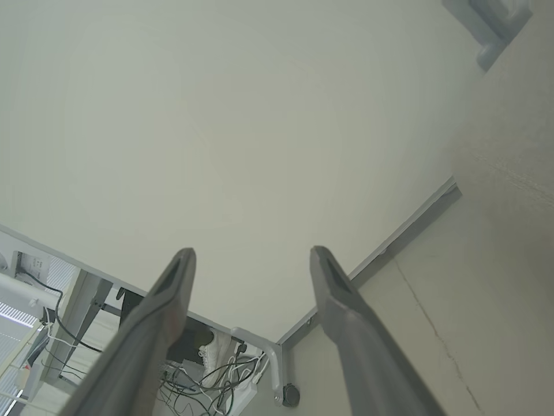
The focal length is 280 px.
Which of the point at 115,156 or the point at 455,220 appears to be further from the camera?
the point at 455,220

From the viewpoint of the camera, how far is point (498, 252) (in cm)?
61.3

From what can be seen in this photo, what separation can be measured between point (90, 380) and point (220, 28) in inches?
24.95

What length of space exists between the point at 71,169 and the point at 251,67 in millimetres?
486

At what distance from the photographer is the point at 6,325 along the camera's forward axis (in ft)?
6.429

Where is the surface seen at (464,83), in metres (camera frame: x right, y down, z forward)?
(0.387, -0.257, 0.636)

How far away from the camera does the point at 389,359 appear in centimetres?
6.5

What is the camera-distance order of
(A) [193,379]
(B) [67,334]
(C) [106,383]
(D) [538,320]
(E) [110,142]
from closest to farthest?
(C) [106,383]
(D) [538,320]
(E) [110,142]
(B) [67,334]
(A) [193,379]

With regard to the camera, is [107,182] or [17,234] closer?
[107,182]

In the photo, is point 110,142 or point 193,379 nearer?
point 110,142

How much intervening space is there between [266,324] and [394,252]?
46.1 cm

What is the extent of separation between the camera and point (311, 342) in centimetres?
94.3

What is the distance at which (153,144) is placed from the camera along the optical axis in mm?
640

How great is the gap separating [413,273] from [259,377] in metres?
0.737

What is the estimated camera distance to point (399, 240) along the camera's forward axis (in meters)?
0.872

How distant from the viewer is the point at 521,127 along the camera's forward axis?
291mm

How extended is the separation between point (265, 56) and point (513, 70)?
40.4 centimetres

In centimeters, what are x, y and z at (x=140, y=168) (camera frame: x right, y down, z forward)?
(-32.7, -9.5, 66.0)

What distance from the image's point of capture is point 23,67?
0.548m

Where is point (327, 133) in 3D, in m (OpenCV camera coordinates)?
(0.110, -0.165, 0.660)

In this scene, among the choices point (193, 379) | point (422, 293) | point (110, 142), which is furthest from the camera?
point (193, 379)

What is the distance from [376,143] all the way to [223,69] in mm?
369

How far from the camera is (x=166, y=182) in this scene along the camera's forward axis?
2.231ft
